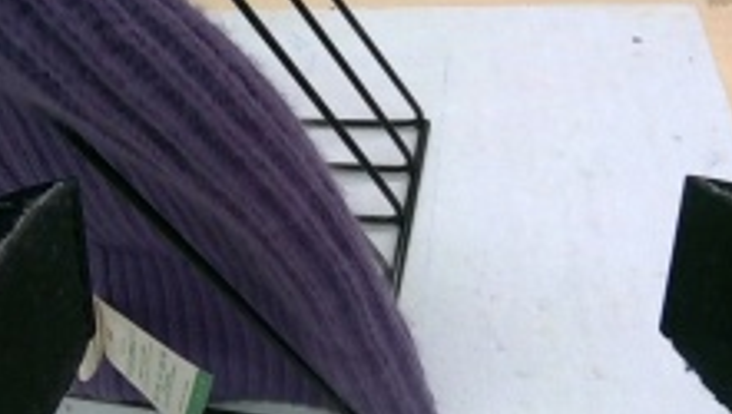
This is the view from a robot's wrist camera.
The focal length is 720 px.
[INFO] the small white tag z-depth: 0.209 m
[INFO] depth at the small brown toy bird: No small brown toy bird in view
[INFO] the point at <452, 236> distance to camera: 0.291 m
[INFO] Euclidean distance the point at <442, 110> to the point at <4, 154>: 0.217 m
